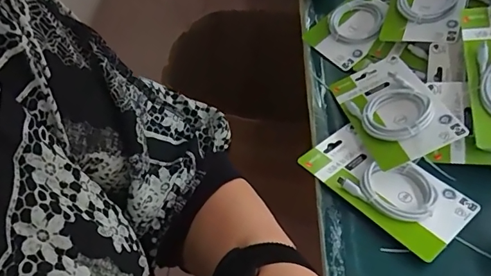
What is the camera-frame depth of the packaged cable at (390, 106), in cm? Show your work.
Opposite edges: (371, 64), (426, 155)
Real span parallel to the image plane ~ 13.2 cm
Span in the image = sqrt((426 - 371)**2 + (155 - 64)**2) = 106 px
Focal length ~ 450 px
Distance = focal length * real span / span in the image = 450 * 13.2 / 106 = 56.0 cm
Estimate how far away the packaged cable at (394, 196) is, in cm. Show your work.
Opposite edges: (326, 138), (453, 238)
Real span parallel to the image plane ~ 18.3 cm
Span in the image = sqrt((453 - 326)**2 + (238 - 138)**2) = 162 px
Distance = focal length * real span / span in the image = 450 * 18.3 / 162 = 50.8 cm
